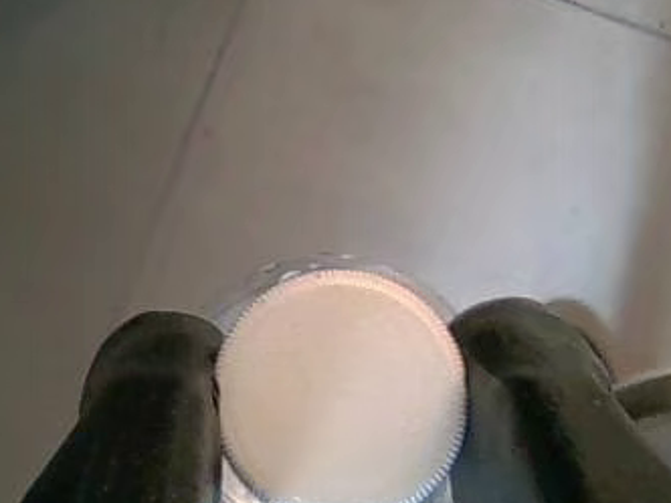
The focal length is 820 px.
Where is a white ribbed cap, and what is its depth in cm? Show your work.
Position in the image: (342, 384)
Opposite edges: (221, 408), (463, 389)
Apparent span = sqrt((463 - 221)^2 + (408 - 389)^2) = 243 px
True span: about 2.6 cm
Distance from the camera = focal length * true span / apparent span = 820 * 2.6 / 243 = 8.8 cm
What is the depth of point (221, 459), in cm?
8.5
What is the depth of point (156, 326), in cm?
9.5
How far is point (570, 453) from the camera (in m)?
0.067
